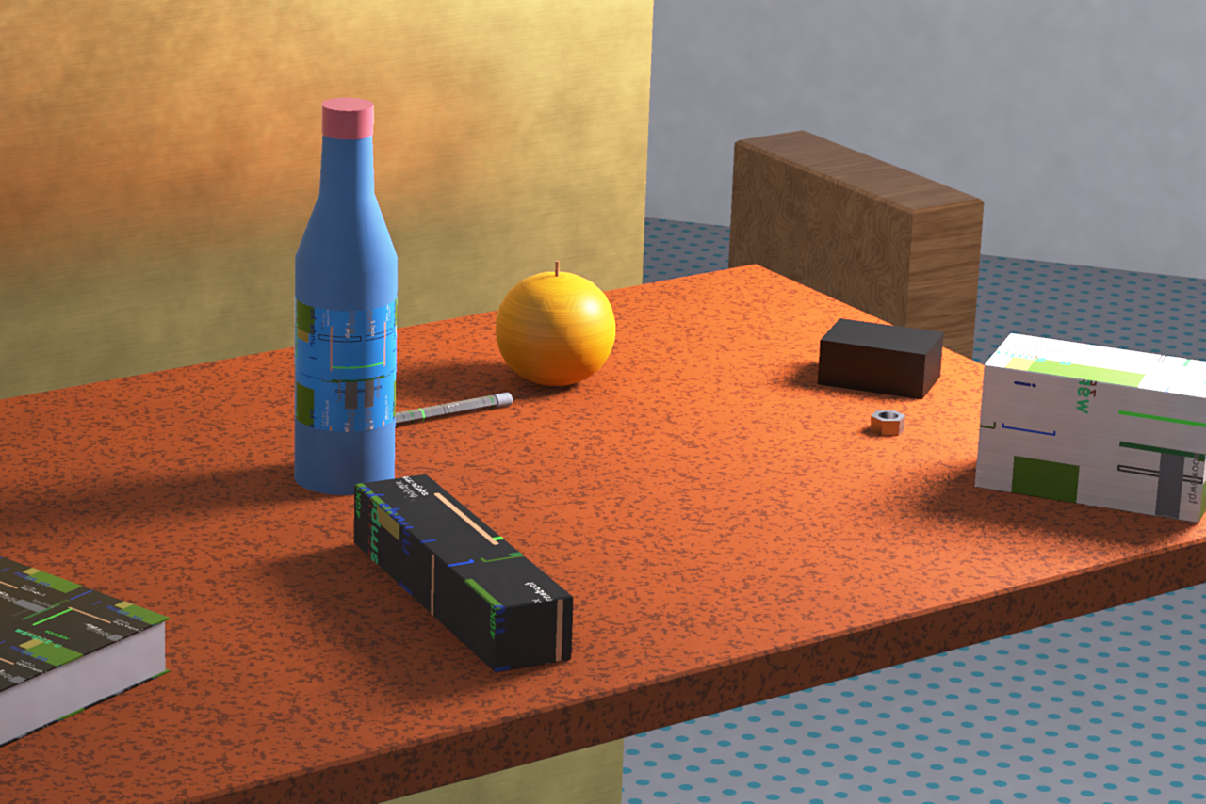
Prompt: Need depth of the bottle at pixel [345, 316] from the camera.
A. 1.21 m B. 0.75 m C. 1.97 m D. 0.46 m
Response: C.

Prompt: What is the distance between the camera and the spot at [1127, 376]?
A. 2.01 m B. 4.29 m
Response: A.

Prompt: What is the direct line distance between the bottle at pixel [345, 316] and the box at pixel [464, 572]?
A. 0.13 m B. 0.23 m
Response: B.

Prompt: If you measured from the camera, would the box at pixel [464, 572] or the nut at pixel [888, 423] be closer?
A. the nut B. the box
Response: B.

